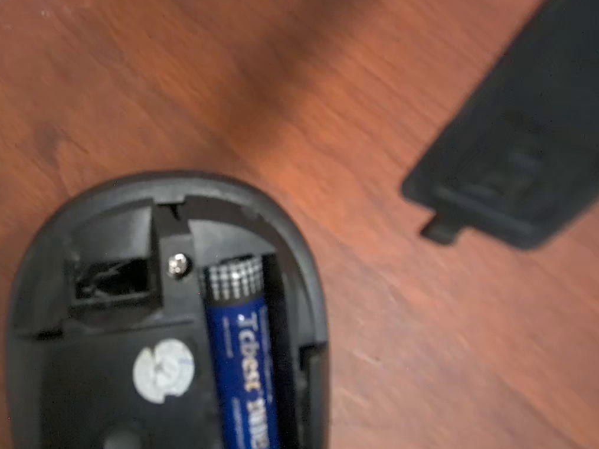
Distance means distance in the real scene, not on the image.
point-to-point distance point column 420, row 338–point column 278, row 90	72 millimeters
point column 520, row 311 z distance from camera	124 millimeters
point column 474, row 42 depth	133 millimeters
